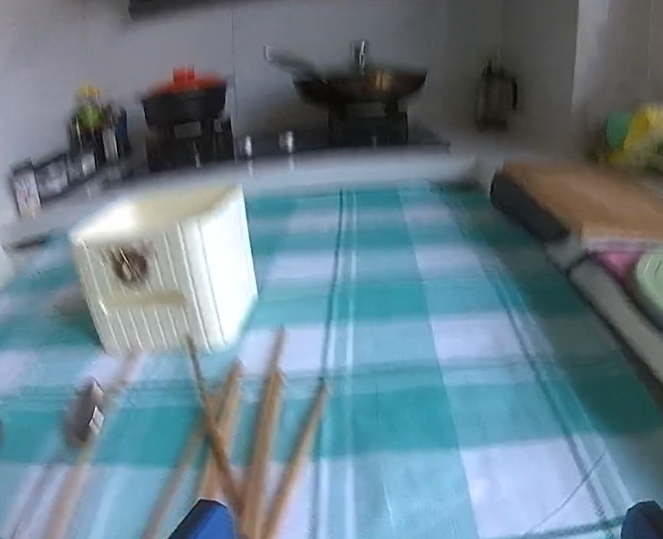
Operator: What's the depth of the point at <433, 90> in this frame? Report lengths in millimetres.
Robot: Along the camera's viewing axis, the point at <433, 90> is 1323 mm out.
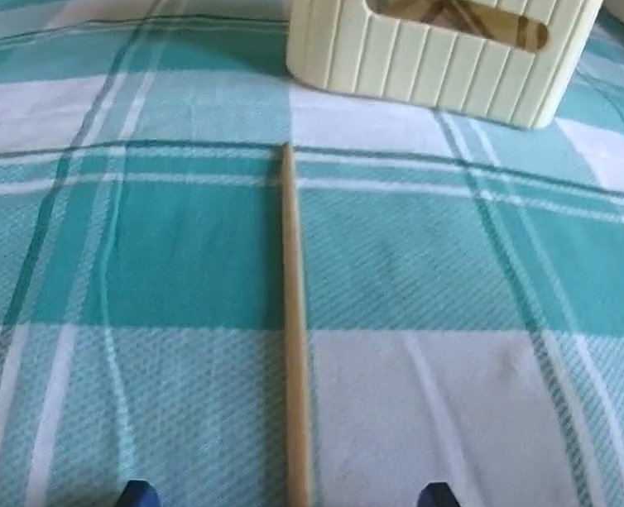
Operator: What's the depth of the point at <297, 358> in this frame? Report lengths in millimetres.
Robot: Along the camera's viewing axis, the point at <297, 358> is 148 mm out.
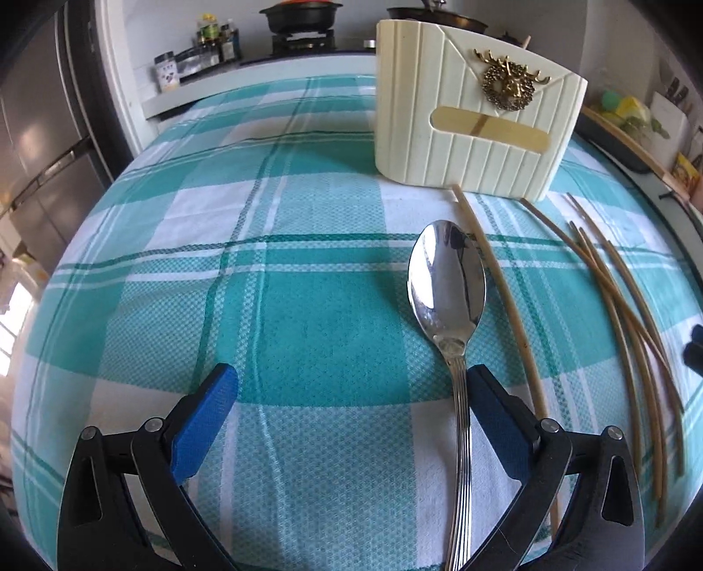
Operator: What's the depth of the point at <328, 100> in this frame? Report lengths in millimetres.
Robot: Along the camera's viewing axis, the point at <328, 100> is 341 mm out.
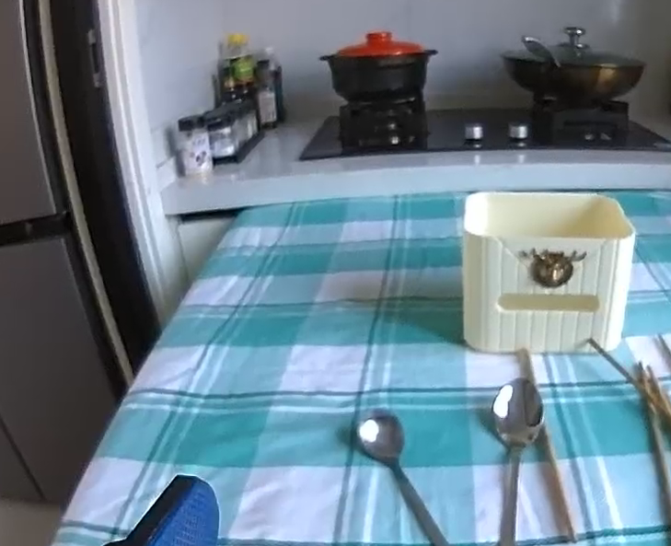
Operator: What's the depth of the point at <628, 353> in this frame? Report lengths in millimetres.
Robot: Along the camera's viewing axis, the point at <628, 353> is 509 mm out.
